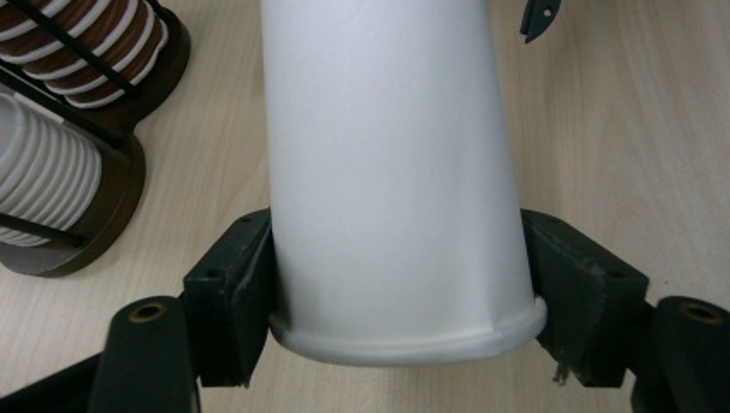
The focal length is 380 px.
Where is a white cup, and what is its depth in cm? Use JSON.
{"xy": [407, 293], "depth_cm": 6.8}
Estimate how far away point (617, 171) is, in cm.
16.1
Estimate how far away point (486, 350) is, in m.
0.067
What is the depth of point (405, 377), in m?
0.153
